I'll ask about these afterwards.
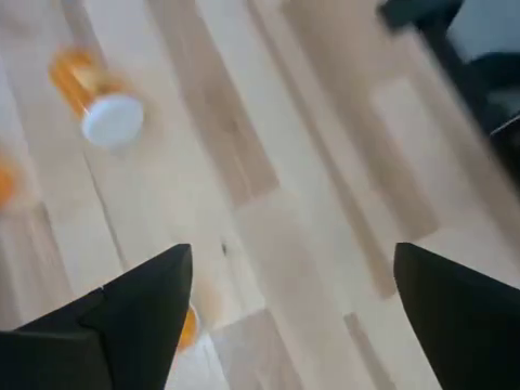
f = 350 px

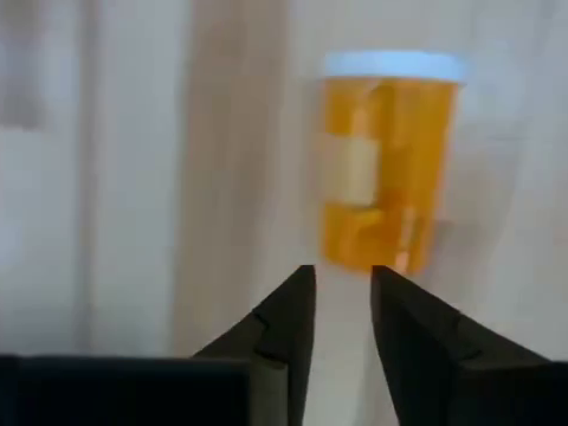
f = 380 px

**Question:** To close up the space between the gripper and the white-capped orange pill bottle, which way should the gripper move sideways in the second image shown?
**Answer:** right

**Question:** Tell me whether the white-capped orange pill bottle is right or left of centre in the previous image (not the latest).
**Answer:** left

